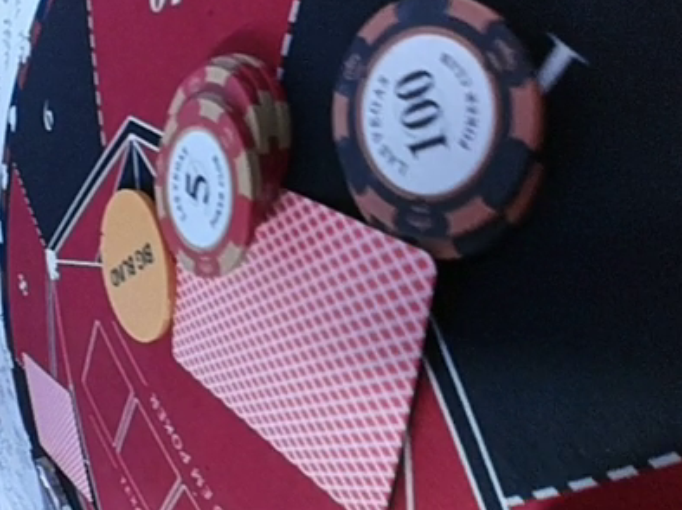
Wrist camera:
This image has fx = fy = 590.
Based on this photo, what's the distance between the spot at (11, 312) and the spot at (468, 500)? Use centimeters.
32.2 centimetres
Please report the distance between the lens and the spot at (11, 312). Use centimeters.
32.8 centimetres
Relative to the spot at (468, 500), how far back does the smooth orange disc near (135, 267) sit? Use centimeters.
7.2 centimetres
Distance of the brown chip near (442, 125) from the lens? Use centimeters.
8.9 centimetres
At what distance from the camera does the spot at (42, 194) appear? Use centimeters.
25.1 centimetres
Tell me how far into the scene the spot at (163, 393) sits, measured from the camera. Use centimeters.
18.3 centimetres
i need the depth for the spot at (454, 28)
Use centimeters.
8.4 centimetres
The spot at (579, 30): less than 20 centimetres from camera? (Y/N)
Y
